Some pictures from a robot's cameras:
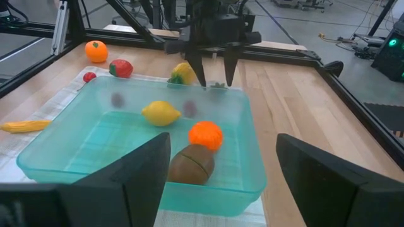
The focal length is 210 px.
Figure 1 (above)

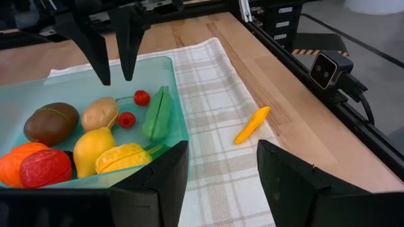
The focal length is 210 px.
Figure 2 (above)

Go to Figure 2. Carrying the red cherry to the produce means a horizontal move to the left in the frame.
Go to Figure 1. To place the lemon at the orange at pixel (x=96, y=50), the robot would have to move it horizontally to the left in the image.
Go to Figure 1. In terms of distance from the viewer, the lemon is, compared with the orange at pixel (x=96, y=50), closer.
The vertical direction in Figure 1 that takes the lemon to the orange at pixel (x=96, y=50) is up.
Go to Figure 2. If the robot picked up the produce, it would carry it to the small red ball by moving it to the right in the frame.
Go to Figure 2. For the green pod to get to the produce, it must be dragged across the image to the left.
